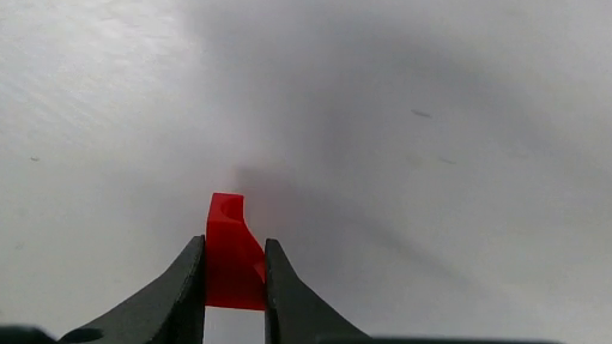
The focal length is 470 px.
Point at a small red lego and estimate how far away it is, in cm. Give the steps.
Location: (231, 255)
Opposite edges: (205, 251), (262, 251)
Apparent span = 262 - 205 = 57 px
Physical span ≈ 1.6 cm
Distance from the camera = focal length * physical span / apparent span = 470 * 1.6 / 57 = 13.2 cm
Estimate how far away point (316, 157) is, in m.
0.149
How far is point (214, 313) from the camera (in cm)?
8.8
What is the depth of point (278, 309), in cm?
8.9
